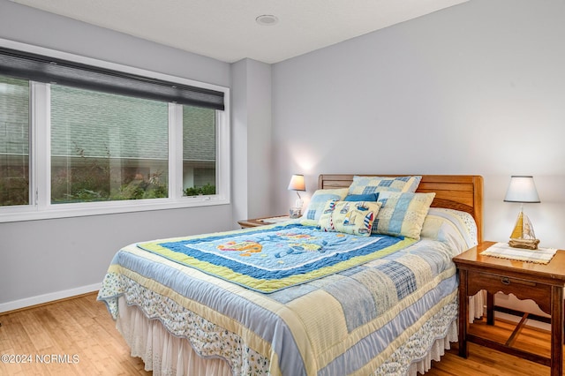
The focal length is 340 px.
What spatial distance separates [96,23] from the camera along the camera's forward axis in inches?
131

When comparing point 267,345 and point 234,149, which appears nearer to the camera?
point 267,345

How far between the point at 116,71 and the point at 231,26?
1288 millimetres

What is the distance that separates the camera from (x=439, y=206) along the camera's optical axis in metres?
2.98

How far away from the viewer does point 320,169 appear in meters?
4.07

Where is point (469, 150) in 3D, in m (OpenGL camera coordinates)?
(1.57, 0.32, -2.88)

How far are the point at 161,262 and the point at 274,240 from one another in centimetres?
82

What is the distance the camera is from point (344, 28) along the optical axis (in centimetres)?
342

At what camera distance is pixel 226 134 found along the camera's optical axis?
4.54 m

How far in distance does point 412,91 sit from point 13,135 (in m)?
3.62

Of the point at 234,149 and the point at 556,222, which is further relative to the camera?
the point at 234,149

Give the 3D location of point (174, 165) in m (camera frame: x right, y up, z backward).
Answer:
(-1.31, 0.27, -4.13)

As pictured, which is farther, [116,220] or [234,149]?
[234,149]

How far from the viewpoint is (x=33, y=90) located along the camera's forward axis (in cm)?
310

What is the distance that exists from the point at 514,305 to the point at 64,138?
4226 millimetres

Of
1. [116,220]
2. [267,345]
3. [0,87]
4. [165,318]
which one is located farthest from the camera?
[116,220]

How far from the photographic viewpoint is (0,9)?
2.88 m

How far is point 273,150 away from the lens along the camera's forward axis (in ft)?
15.2

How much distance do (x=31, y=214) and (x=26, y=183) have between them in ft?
0.93

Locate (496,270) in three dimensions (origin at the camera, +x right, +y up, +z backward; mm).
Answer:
(1289, -497, -2059)

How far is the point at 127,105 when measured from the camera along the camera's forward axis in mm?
3750

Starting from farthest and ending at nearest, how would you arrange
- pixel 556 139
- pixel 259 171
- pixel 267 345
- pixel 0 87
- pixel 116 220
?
pixel 259 171
pixel 116 220
pixel 0 87
pixel 556 139
pixel 267 345

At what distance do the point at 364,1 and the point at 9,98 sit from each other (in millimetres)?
3181
